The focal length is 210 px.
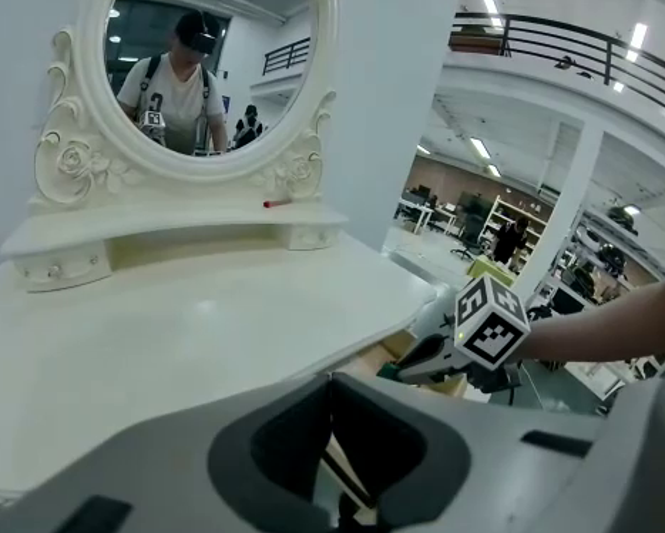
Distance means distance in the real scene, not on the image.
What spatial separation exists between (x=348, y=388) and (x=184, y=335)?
0.849 feet

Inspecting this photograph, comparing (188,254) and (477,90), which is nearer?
(188,254)

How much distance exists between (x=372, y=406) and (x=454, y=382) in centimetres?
44.7

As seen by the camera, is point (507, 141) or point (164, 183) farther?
point (507, 141)

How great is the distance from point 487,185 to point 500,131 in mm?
2021

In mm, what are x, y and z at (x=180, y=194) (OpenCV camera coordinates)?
(-321, -153, 385)

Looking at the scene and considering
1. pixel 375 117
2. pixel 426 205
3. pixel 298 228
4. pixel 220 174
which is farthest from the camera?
pixel 426 205

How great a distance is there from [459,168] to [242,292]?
6.125m

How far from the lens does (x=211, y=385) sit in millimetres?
202

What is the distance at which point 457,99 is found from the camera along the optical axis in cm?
249.7

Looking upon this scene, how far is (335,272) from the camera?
1.641 ft

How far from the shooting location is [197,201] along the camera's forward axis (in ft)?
1.358

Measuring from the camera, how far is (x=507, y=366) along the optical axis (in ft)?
0.784

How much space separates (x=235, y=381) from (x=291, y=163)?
0.506m

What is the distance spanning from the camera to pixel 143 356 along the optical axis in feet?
0.643

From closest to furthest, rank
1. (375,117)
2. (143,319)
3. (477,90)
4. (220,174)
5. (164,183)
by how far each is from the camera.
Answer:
1. (143,319)
2. (164,183)
3. (220,174)
4. (375,117)
5. (477,90)

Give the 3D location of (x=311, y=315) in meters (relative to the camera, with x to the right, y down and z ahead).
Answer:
(-0.036, 0.082, 0.353)

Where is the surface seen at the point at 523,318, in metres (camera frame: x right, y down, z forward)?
(0.214, 0.058, 0.193)

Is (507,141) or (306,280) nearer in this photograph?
(306,280)

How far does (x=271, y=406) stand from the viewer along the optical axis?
71mm

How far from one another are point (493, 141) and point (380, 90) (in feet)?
14.113

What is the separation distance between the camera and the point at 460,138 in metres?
3.617

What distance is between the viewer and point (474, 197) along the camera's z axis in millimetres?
4702
